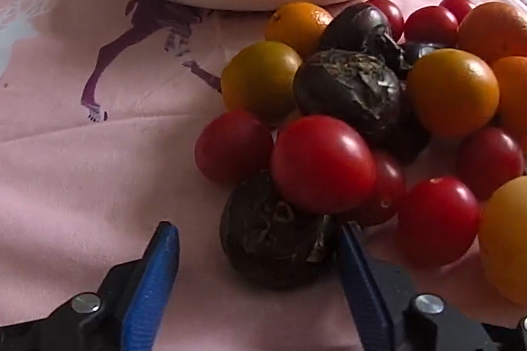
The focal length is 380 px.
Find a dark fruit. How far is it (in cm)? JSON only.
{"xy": [276, 247], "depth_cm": 11.4}
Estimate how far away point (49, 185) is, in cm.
15.7
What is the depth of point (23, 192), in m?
0.153
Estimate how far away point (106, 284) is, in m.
0.084
